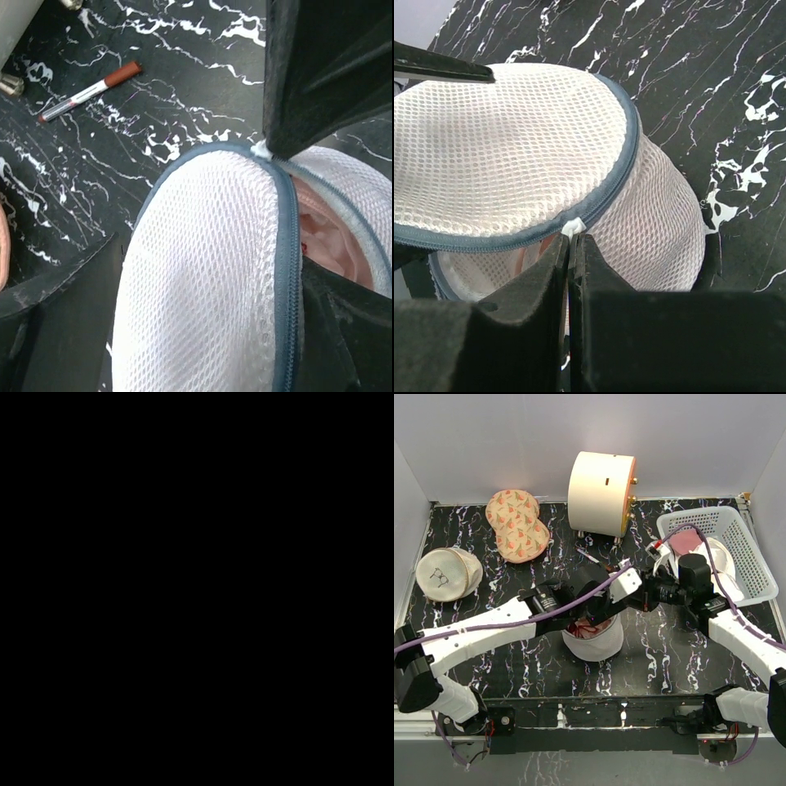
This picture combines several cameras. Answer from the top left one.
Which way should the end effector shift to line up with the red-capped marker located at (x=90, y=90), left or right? left
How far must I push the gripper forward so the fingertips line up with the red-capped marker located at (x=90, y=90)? approx. 24.7 cm
